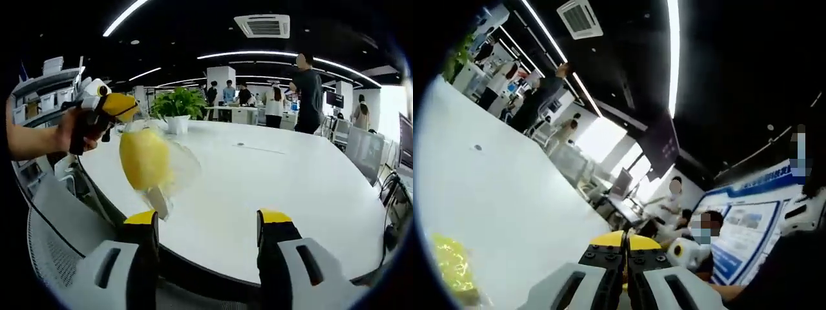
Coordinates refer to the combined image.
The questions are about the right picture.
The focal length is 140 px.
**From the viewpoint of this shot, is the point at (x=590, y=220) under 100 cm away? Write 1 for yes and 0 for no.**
1

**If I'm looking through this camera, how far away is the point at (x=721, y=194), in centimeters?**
around 288.7 cm

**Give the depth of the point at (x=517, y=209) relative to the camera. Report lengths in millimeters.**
around 296 mm

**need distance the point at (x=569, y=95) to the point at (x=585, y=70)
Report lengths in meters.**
around 2.690 m

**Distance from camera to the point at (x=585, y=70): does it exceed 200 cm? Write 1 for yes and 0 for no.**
1

